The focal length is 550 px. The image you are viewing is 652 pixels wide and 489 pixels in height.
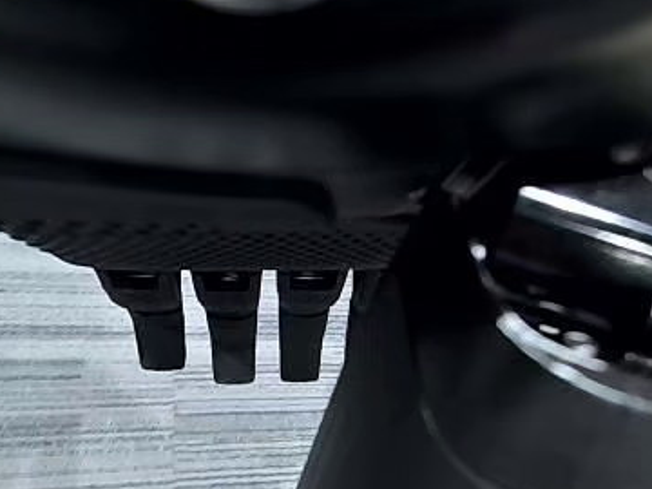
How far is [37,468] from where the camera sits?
55.5cm

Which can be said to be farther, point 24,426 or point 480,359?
point 24,426

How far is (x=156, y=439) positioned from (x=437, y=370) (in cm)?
60.9

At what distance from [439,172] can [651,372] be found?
0.033 metres

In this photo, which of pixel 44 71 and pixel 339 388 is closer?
pixel 44 71

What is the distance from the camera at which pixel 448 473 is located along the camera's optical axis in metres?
0.063

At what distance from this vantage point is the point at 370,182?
6.6 centimetres

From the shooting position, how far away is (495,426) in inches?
2.36

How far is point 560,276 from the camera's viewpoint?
67 millimetres

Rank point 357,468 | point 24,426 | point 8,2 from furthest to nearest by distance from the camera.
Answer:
point 24,426 > point 357,468 > point 8,2

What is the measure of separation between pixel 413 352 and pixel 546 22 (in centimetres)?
3.5

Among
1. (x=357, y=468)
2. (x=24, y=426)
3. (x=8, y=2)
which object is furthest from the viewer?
(x=24, y=426)

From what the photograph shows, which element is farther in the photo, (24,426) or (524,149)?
(24,426)

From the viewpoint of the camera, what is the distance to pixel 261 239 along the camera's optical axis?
0.269 ft

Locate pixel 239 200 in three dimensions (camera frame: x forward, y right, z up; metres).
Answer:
(0.069, -0.011, 0.005)

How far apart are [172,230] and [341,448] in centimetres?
3.9

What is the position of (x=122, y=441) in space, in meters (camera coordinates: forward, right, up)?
(0.587, -0.232, -0.223)

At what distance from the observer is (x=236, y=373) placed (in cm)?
25.7

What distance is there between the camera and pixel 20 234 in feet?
0.254

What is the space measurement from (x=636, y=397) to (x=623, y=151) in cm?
2.7

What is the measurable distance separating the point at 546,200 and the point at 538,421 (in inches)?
0.95

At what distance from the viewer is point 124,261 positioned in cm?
9.1

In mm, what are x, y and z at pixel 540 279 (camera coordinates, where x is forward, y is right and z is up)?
(67, 25, -4)
